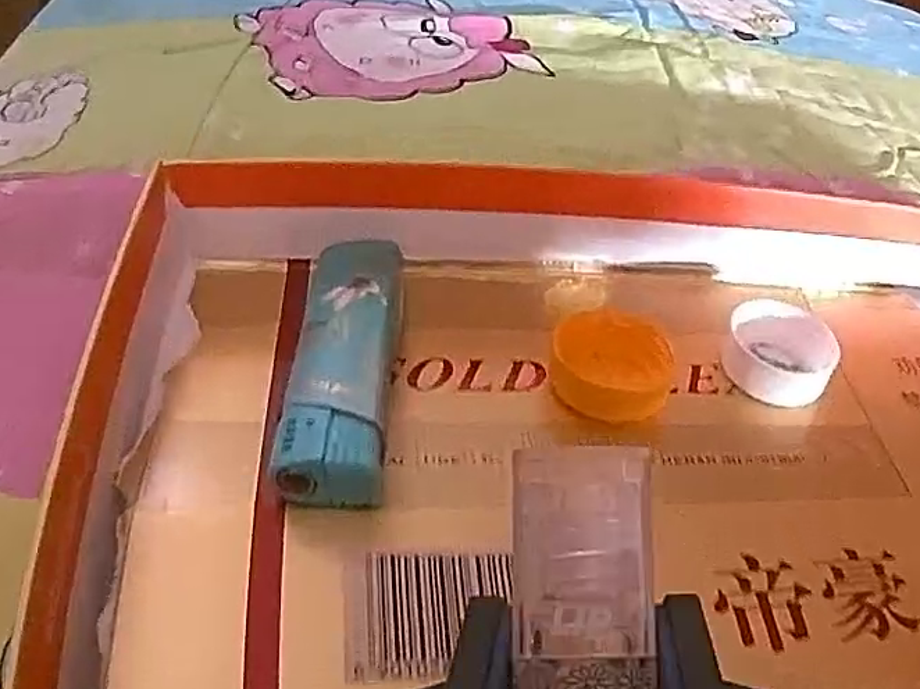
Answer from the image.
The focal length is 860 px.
one word, left or right: which side of the teal lighter is the orange cap @ 614,366 on in the picture?
Right.
If the robot picked up the white cap @ 781,349, would it need to carry it left or right to reach the colourful sheep-print cloth @ 375,43?
Left.
For the orange-rimmed tray @ 97,404 to end up horizontally centred in the image, which way sideways does it need to move?
Right.
Taking the teal lighter as the starting point, is the colourful sheep-print cloth @ 375,43 up or down in the frame?
Up.
